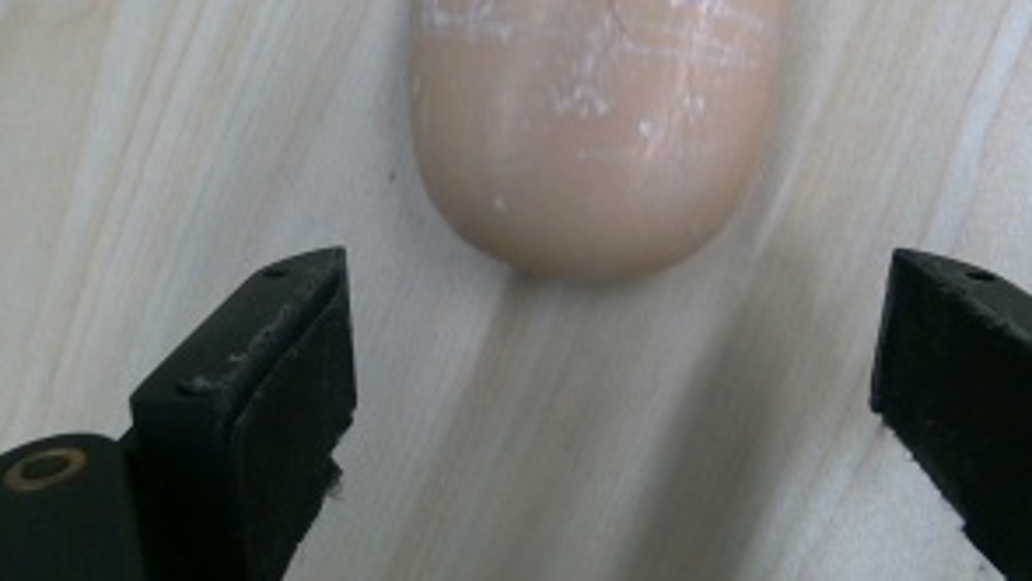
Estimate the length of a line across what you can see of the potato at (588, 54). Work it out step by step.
Actual size ≈ 5.5 cm
Endpoints: (411, 54), (778, 54)
Size in pixels = 778 - 411 = 367 px
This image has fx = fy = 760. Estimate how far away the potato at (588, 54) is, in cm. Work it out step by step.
Depth = focal length * actual size / size in pixels = 760 * 5.5 / 367 = 11.4 cm
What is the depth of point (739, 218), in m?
0.131
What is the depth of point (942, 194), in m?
0.127
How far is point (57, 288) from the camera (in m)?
0.144
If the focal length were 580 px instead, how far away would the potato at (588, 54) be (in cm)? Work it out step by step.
Depth = focal length * actual size / size in pixels = 580 * 5.5 / 367 = 8.7 cm
